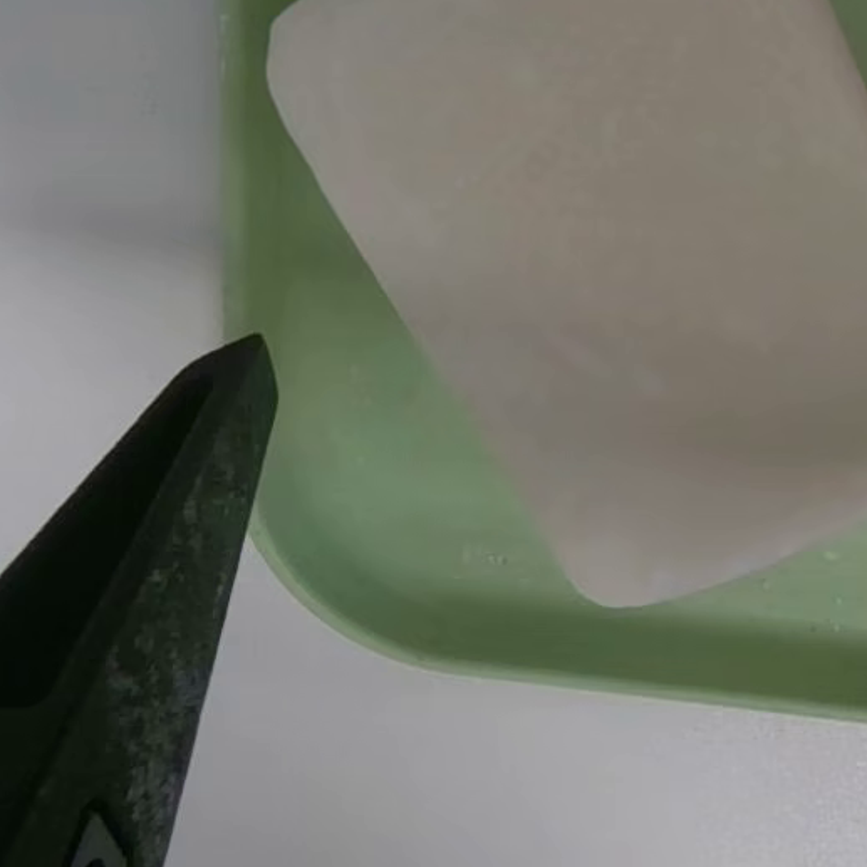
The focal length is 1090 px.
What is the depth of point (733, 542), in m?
0.136
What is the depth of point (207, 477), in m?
0.101
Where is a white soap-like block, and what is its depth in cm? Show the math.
Pixel: (622, 203)
Edge pixels: (423, 350), (866, 87)
Span in the image = √((866 − 423)² + (350 − 87)²) = 515 px
Actual span ≈ 5.8 cm
Distance = focal length × actual span ÷ span in the image = 1090 × 5.8 ÷ 515 = 12.3 cm
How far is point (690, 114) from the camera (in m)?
0.118
